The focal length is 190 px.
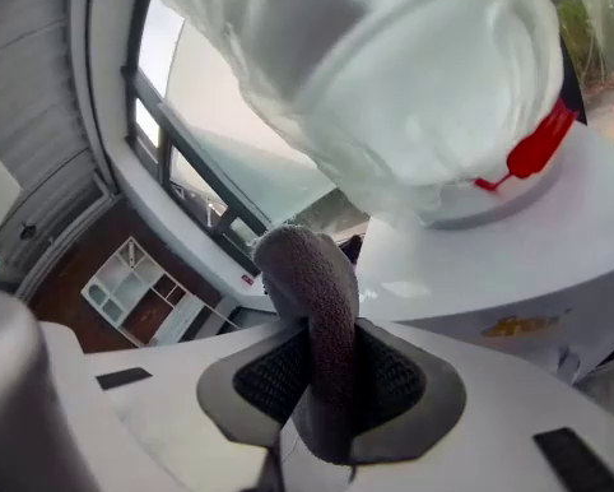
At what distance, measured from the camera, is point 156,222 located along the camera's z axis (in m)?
1.951

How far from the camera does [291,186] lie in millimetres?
1073

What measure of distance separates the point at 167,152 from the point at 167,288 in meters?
1.839

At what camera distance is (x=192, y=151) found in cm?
119.6

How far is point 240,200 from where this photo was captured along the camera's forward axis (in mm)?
1355

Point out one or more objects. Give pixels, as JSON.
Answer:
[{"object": "white water dispenser", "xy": [562, 238]}]

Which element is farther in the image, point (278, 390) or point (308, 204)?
point (308, 204)

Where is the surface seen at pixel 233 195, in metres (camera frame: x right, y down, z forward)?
(-0.532, -0.352, 1.338)

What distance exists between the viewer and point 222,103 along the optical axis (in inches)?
33.73

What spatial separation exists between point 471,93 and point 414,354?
12.8 centimetres

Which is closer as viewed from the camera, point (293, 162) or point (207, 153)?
point (293, 162)

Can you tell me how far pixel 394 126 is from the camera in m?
0.092

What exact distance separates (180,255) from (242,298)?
1093 mm

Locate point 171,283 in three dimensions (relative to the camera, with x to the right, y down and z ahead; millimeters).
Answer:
(-1881, 543, 2456)

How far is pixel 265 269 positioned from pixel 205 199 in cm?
199.5

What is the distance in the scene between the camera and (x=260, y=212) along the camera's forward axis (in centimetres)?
140.8

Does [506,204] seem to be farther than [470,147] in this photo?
Yes

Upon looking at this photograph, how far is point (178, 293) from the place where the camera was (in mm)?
2504
